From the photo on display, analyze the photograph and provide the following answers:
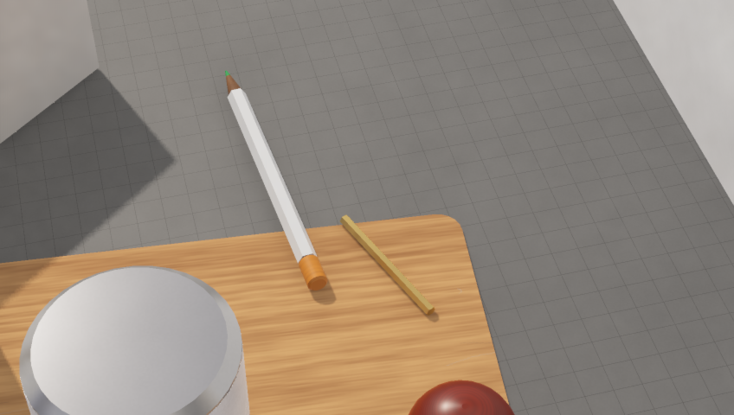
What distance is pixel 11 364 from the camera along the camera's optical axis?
1.797 ft

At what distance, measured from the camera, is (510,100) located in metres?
0.654

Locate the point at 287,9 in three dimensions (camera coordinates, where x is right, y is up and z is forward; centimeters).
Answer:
(-4.0, 10.1, 69.8)

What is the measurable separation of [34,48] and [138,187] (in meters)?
0.079

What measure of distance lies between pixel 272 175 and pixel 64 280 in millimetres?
101

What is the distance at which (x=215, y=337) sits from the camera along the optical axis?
0.406 meters

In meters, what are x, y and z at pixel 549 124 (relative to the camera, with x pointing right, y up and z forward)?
(0.086, 0.039, 0.643)

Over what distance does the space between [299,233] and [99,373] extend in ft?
0.645

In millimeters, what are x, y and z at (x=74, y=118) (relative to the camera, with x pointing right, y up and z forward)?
(-138, 42, 645)

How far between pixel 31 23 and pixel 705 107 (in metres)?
0.362

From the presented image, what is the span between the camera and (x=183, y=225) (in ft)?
1.968

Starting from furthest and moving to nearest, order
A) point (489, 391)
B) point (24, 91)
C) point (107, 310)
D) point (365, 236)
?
point (24, 91) > point (365, 236) > point (489, 391) > point (107, 310)

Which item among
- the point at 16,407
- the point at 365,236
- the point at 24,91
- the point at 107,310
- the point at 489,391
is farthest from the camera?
the point at 24,91

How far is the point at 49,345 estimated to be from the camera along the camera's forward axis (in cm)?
40.4

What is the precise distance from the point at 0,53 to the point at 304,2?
16.8 cm

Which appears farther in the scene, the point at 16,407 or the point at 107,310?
the point at 16,407

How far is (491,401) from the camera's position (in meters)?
0.489

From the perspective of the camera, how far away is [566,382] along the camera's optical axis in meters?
0.545

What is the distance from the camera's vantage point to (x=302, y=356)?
1.808ft

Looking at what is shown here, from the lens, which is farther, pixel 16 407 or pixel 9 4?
pixel 9 4

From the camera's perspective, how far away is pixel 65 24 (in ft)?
2.068

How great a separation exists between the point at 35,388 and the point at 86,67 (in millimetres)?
291
